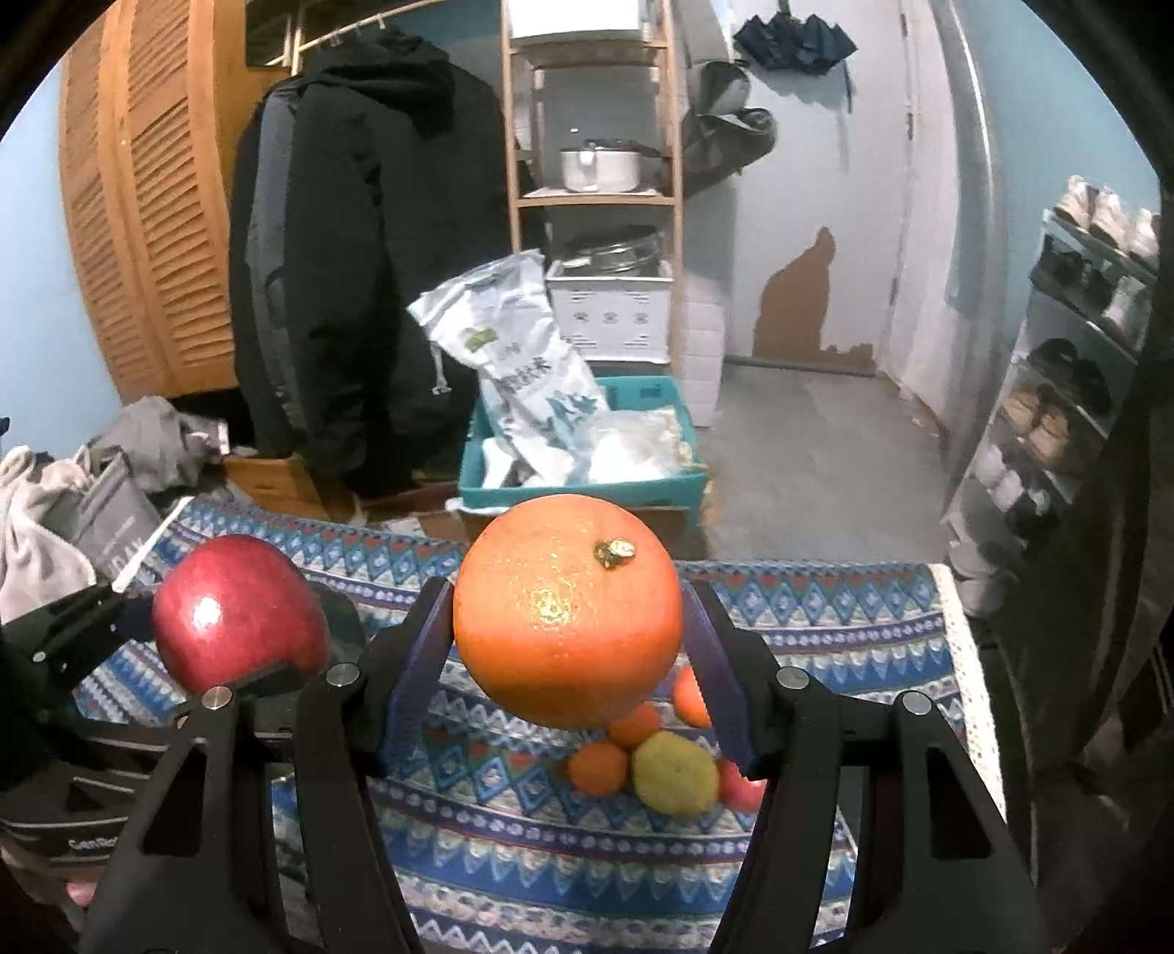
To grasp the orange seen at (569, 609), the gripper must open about 5.6 cm.
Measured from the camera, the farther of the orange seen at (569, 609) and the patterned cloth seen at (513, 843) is the patterned cloth.
